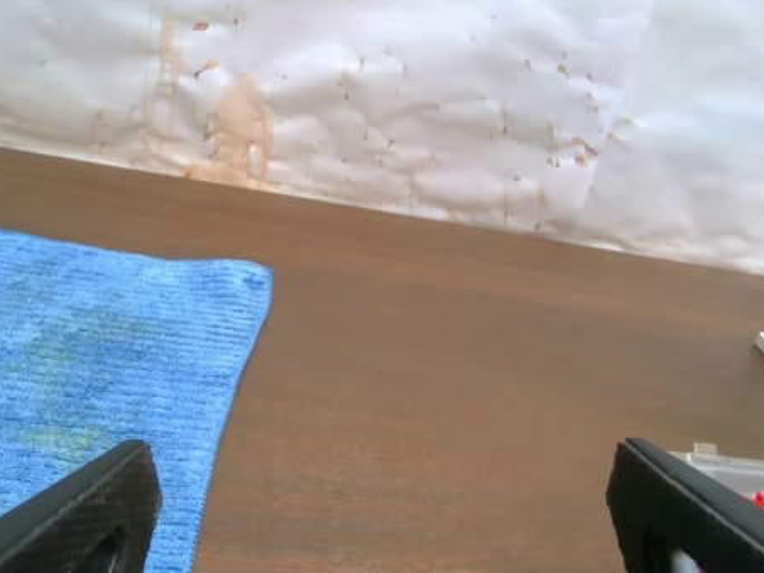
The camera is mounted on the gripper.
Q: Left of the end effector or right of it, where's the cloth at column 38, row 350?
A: left
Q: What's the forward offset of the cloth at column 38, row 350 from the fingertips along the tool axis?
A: approximately 18.6 cm
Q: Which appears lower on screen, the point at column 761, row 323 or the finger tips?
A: the finger tips
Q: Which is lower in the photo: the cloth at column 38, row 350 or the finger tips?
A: the finger tips
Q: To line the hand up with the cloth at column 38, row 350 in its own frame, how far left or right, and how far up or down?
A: 21.1 cm left, then 11.4 cm down
